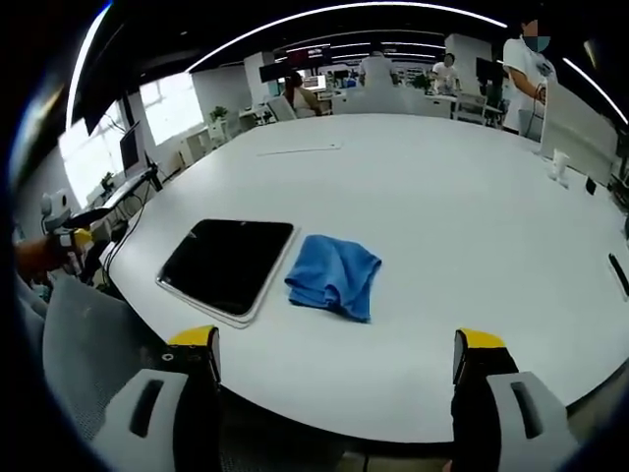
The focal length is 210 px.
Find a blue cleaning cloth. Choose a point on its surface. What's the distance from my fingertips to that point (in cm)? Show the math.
Where the fingertips would meet: pixel (342, 324), depth: about 12.8 cm
Blue cleaning cloth: pixel (330, 275), depth: about 20.2 cm
Forward = object depth - fingertip depth = 20.2 - 12.8 = 7.4 cm
Right of the fingertips: about -0.6 cm
Down from the fingertips: about -2.0 cm
Total distance = sqrt(forward^2 + right^2 + down^2) = sqrt(7.4^2 + (-0.6)^2 + (-2.0)^2) = 7.7 cm
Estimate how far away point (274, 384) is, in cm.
14.3
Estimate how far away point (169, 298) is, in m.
0.225
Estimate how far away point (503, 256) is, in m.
0.195
